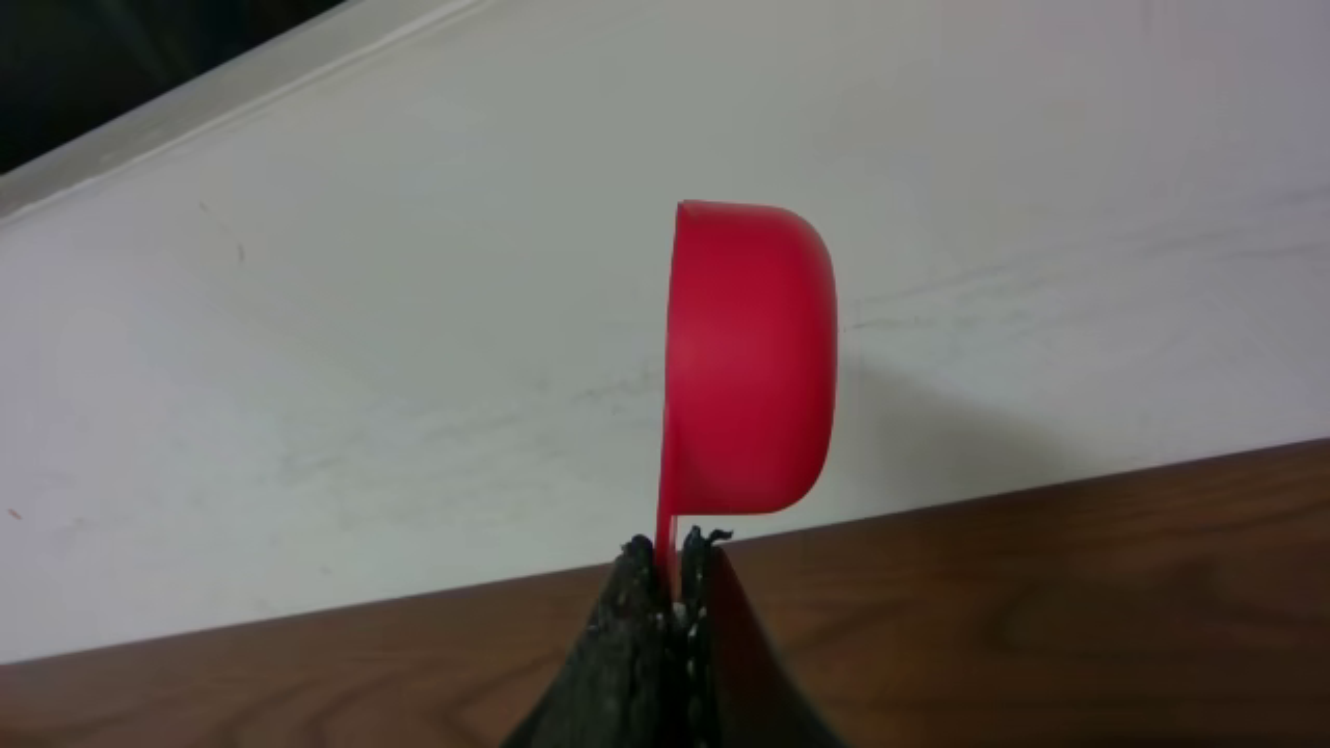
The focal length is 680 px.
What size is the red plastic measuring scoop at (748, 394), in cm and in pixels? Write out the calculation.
True size ≈ 4.7 cm
Opposite edges: (743, 513), (758, 206)
Size in the image = √((758 - 743)² + (513 - 206)²) = 307 px
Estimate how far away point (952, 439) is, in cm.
39.7
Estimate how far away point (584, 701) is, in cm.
6.2
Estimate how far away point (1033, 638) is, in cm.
33.7
